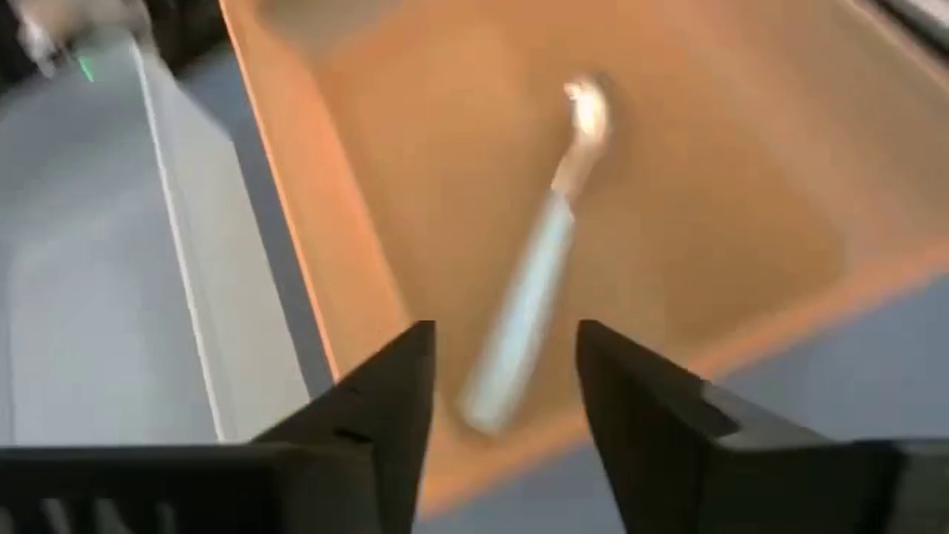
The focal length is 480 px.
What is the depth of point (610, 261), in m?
0.203
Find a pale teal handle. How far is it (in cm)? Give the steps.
Pixel: (493, 392)
Edge pixels: (477, 427), (571, 213)
Apparent size = √((571 − 477)² + (427 − 213)²) = 234 px
Real size ≈ 10.0 cm
Depth = focal length × real size ÷ apparent size = 480 × 10.0 ÷ 234 = 20.5 cm
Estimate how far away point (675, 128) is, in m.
0.210
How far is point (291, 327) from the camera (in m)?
0.231
